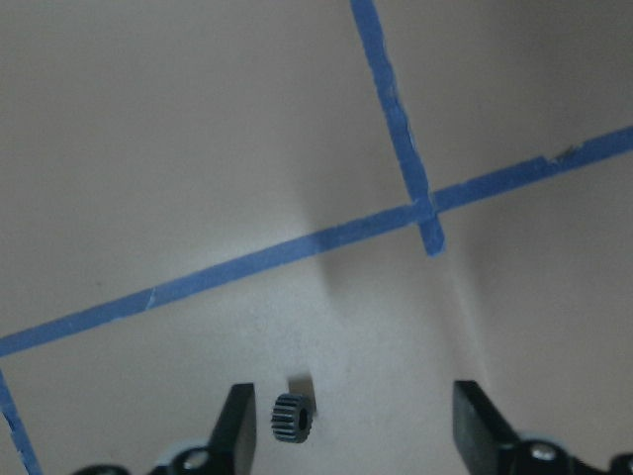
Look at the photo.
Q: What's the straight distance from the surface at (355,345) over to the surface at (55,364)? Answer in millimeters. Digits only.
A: 159
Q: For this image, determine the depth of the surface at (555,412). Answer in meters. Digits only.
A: 0.213
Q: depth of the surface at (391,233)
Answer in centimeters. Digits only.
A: 21.2
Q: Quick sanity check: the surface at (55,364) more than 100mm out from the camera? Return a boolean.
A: true
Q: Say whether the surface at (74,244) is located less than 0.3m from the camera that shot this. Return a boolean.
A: true
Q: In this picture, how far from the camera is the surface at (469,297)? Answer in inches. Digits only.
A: 8.3
